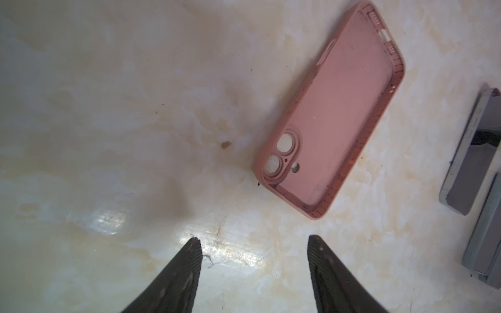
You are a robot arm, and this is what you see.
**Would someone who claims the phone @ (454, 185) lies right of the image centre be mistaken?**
no

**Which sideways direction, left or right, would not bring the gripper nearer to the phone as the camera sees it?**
left

